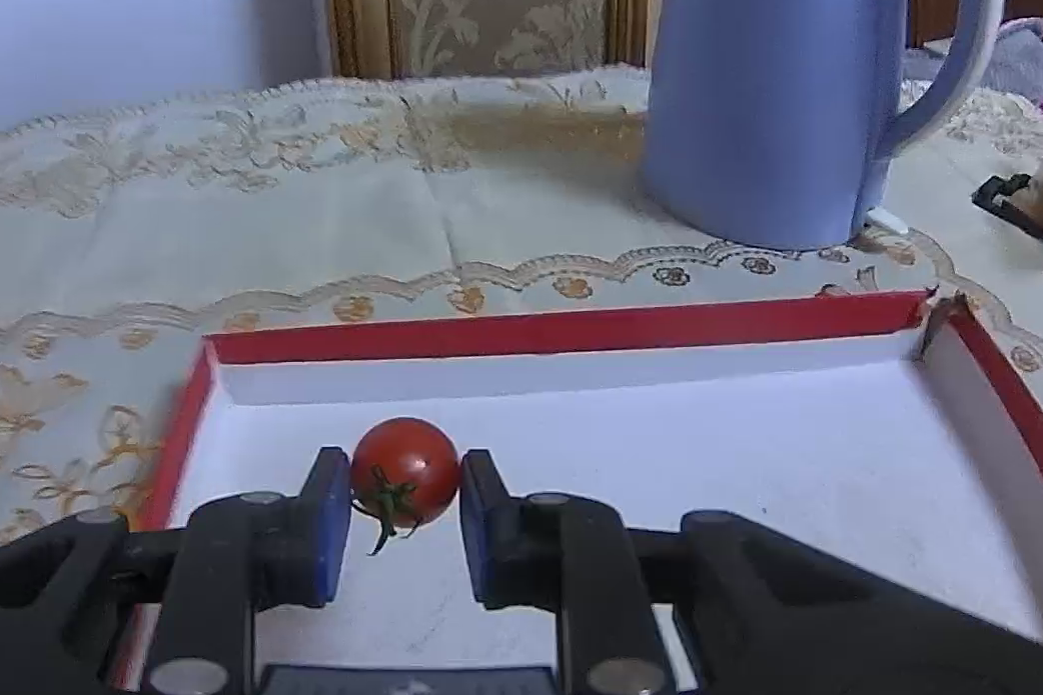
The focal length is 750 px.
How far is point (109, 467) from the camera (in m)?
0.264
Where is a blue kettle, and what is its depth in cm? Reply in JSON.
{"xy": [778, 127], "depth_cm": 33.6}
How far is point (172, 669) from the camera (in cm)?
6.2
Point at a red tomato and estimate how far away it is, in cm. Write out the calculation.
Position in the image: (405, 461)
Edge pixels: (384, 421), (421, 524)
Size in pixels = sqrt((421 - 384)^2 + (524 - 421)^2) = 109 px
Actual size ≈ 2.1 cm
Depth = focal length * actual size / size in pixels = 750 * 2.1 / 109 = 14.4 cm
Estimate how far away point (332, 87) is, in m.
0.595
